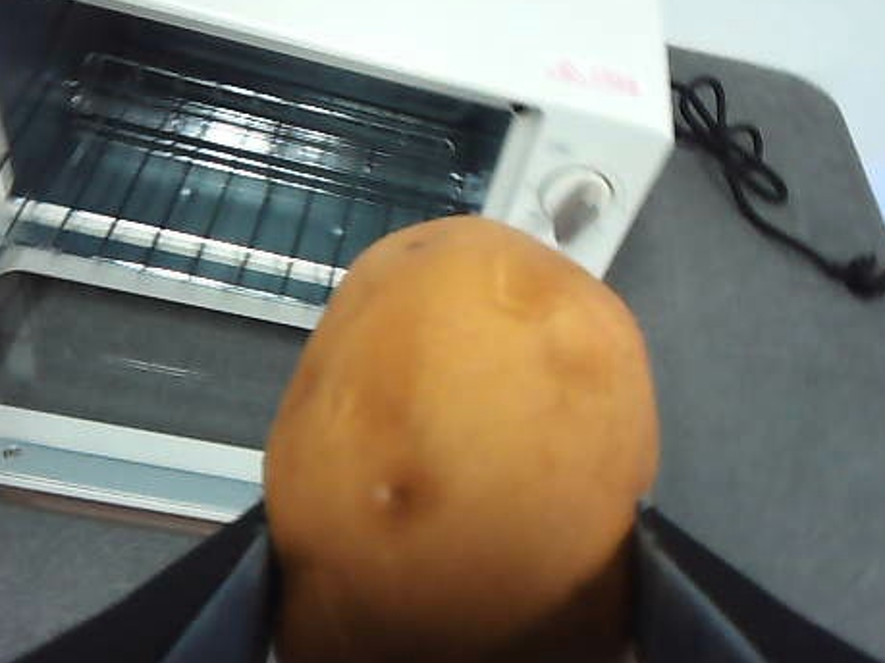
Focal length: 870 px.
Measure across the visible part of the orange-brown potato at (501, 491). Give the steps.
Physical span ≈ 5.3 cm
Edges: (267, 509), (652, 480)
Span in pixels = √((652 - 267)² + (509 - 480)²) = 386 px
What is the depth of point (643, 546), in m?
0.118
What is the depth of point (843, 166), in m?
0.804
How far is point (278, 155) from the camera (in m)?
0.583
